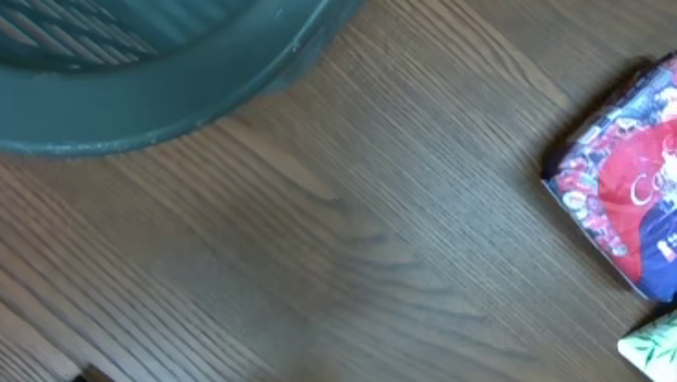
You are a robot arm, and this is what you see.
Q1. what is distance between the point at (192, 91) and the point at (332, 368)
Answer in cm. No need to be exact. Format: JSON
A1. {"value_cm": 28}

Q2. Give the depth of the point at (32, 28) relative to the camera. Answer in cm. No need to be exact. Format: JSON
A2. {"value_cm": 27}

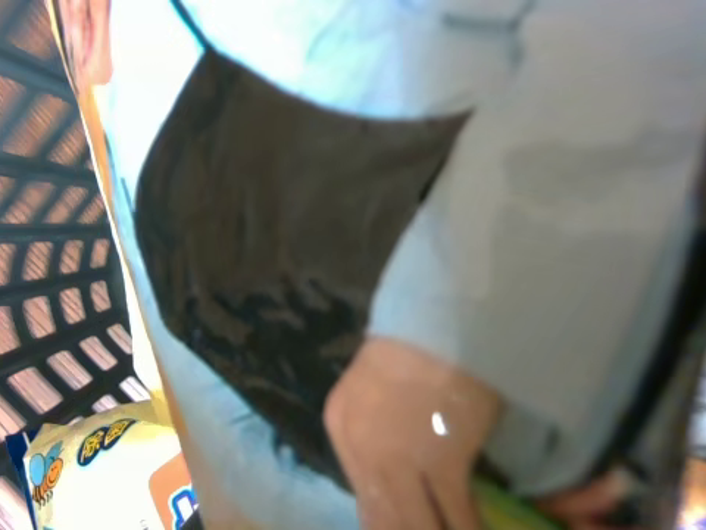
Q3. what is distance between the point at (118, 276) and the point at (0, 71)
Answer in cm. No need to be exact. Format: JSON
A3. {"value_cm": 16}

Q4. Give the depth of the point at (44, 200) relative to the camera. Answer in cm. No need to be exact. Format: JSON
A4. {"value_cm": 19}

